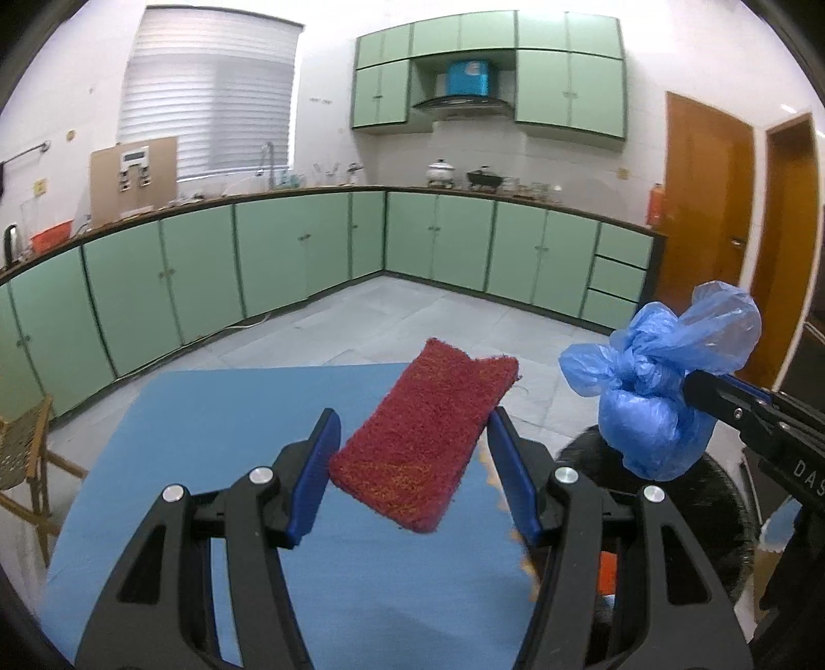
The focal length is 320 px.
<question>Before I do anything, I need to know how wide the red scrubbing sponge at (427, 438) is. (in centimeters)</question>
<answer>3.8 cm</answer>
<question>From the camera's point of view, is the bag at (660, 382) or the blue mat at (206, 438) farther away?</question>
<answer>the blue mat</answer>
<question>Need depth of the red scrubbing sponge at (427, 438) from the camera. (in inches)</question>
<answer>4.1 in</answer>
